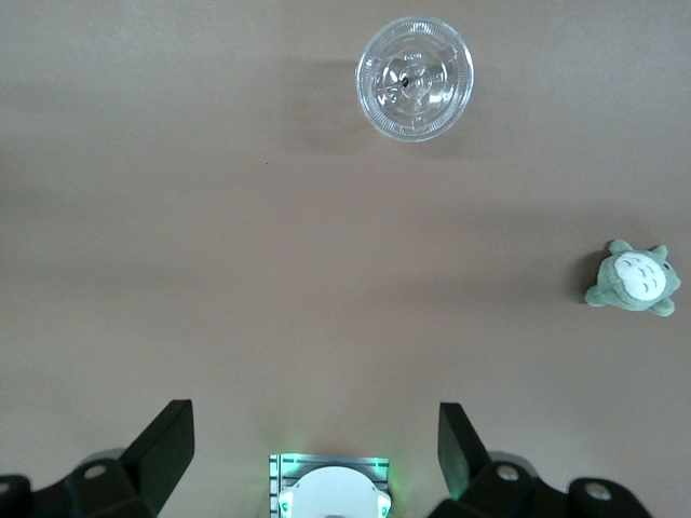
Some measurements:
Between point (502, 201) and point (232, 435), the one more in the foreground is point (502, 201).
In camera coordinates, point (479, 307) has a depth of 58.4 centimetres.
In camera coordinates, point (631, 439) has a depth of 67.0 centimetres.
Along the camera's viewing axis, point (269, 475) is 69.1 centimetres out.
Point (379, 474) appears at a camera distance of 69.3 centimetres.
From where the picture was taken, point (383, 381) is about 62.6 centimetres away.
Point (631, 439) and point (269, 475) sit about 59.4 centimetres from each other.
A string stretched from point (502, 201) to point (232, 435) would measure 53.6 centimetres.
